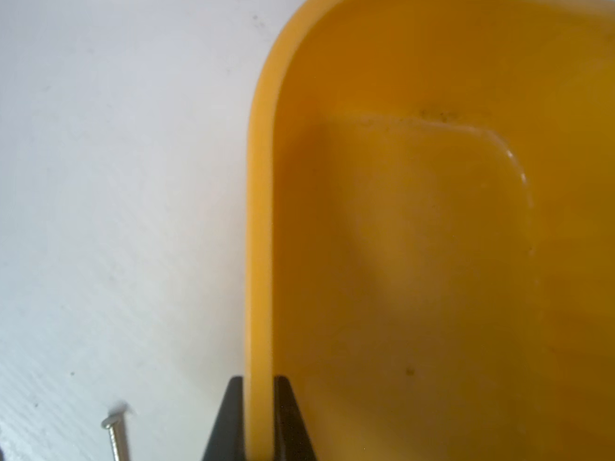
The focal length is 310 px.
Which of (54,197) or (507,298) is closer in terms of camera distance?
(54,197)

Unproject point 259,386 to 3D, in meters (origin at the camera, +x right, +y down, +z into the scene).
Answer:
(-0.010, 0.029, 0.065)

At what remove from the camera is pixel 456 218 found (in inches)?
6.37

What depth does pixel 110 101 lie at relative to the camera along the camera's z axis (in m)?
0.120

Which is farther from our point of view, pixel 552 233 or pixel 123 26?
pixel 552 233

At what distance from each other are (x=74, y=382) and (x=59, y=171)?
0.078 meters

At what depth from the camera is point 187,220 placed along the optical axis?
0.129 m

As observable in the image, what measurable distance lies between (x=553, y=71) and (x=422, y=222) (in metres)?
0.070

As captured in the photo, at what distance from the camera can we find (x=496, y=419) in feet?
0.523

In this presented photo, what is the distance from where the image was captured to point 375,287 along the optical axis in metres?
0.148

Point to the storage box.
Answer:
(439,59)

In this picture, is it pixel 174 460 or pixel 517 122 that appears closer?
pixel 174 460

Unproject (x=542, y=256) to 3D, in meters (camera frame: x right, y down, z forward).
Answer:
(0.109, 0.011, 0.170)

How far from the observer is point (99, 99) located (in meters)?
0.119

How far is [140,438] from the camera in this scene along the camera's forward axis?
0.118 meters

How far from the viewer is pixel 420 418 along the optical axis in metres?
0.149

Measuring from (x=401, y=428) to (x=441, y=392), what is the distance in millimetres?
23

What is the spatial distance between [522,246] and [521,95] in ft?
0.217
